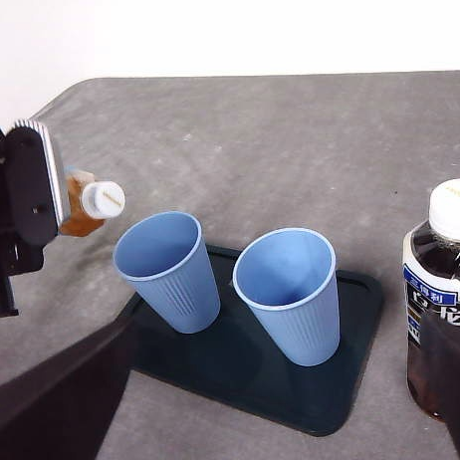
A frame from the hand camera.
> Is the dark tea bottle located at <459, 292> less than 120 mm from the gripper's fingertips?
No
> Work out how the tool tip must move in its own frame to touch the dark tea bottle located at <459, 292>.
94 mm right, then 49 mm down, then 102 mm forward
